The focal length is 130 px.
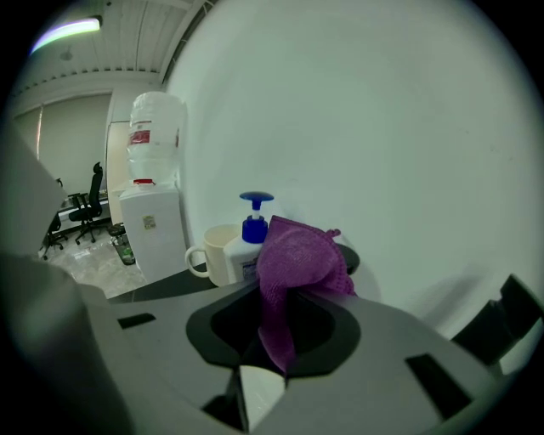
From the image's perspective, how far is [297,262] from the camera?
89mm

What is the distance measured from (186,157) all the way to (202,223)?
0.291 m

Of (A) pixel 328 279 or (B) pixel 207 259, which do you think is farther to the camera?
(B) pixel 207 259

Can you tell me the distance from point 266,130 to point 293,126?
4.8cm

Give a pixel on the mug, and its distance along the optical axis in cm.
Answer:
(214, 251), 16.9 cm

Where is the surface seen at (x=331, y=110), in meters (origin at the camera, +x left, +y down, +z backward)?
(-0.062, -0.113, -0.107)

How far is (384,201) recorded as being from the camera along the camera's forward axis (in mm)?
96

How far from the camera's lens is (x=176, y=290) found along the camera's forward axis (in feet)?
0.582

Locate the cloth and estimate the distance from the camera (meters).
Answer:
(297, 255), 0.092 meters

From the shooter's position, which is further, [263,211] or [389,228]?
[263,211]

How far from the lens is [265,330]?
0.295 feet

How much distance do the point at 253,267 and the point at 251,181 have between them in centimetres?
13.7

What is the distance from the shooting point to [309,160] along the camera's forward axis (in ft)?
0.453

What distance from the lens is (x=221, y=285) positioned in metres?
0.192

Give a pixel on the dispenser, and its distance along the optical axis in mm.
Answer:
(245, 242), 144 mm

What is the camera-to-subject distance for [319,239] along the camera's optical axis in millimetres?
95

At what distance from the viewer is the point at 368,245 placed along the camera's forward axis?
0.112 meters

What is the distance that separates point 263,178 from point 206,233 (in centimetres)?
12.8

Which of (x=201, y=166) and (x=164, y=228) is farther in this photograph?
(x=164, y=228)

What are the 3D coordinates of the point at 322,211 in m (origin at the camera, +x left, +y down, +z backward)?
(-0.057, -0.006, -0.140)
